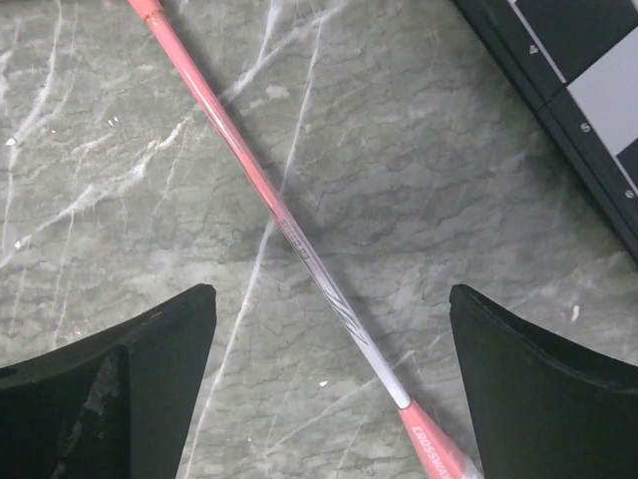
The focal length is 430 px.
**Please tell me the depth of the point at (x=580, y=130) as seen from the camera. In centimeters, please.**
It's roughly 16.3 centimeters from the lens.

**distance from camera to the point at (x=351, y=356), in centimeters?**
It's roughly 20.9 centimeters from the lens.

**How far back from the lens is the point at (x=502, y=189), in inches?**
7.4 inches.

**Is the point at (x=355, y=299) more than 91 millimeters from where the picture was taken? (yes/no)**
yes

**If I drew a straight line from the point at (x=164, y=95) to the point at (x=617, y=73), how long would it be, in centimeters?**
They're about 17.7 centimeters apart.

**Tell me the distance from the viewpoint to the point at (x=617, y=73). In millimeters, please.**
The depth is 157 millimeters.

